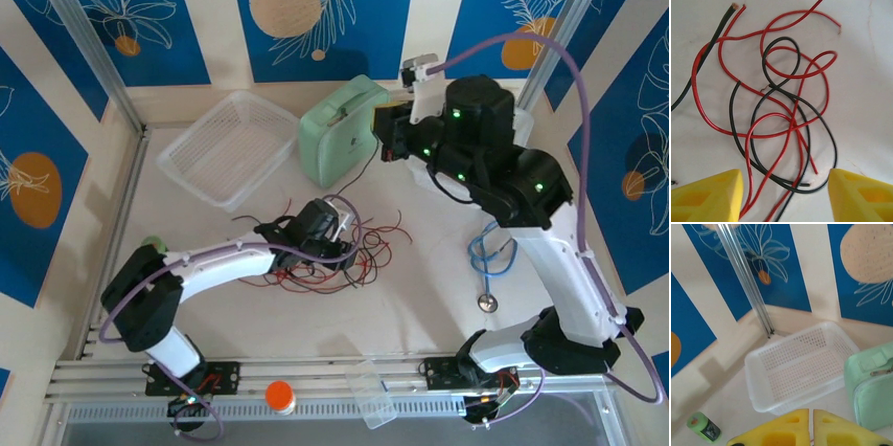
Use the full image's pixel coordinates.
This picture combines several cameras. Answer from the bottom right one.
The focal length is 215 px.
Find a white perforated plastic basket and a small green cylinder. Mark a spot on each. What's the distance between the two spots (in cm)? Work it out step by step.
White perforated plastic basket: pixel (799, 367), depth ≈ 79.1 cm
Small green cylinder: pixel (704, 427), depth ≈ 59.8 cm
Gap in the image plane ≈ 29.7 cm
Depth gap = 79.1 − 59.8 = 19.3 cm
Total distance = √(gap in the image plane² + depth gap²) = √(29.7² + 19.3²) = 35.4 cm
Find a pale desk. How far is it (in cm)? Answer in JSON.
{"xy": [736, 414], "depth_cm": 70.7}
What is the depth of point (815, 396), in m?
0.648
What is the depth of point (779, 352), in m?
0.787
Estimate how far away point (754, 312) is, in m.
0.956
